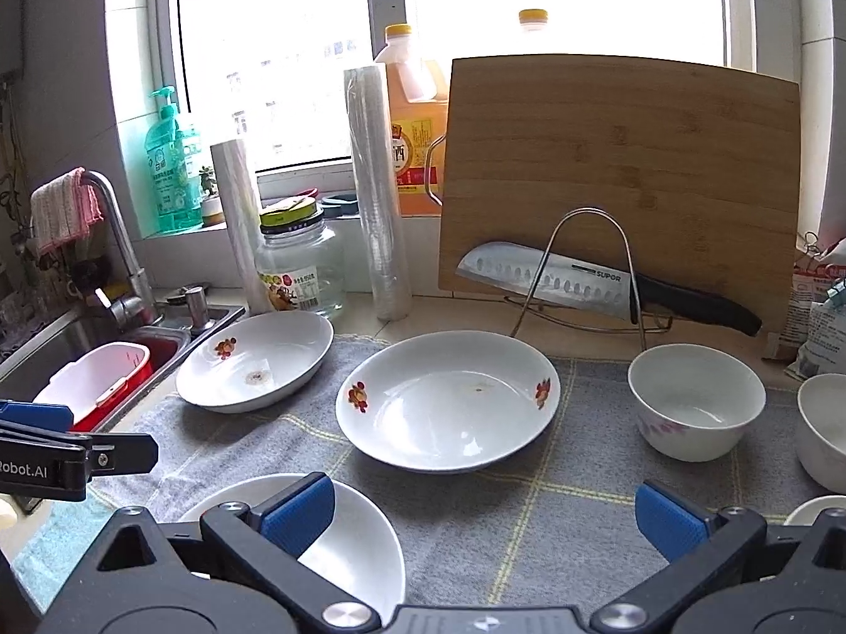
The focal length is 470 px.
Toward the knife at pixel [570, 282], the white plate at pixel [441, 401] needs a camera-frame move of 4.7 in to the right, 4.4 in up and 0.9 in forward.
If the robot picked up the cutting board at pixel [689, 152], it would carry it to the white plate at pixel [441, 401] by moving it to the left in the frame.
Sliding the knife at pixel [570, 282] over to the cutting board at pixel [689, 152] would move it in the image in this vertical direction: up.
